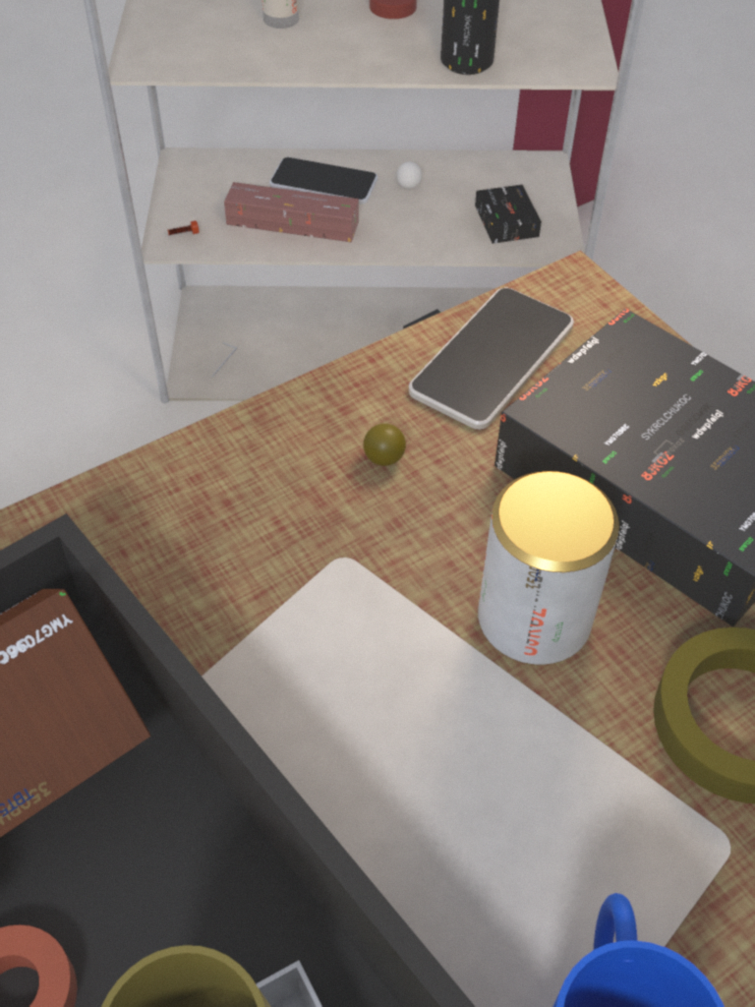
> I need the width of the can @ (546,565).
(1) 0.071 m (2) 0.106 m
1
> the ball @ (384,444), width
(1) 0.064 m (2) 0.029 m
2
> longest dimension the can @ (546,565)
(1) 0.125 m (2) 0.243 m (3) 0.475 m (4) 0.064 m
1
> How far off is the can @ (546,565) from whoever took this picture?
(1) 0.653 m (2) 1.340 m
1
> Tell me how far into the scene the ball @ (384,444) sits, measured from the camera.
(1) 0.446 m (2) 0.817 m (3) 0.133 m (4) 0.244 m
2
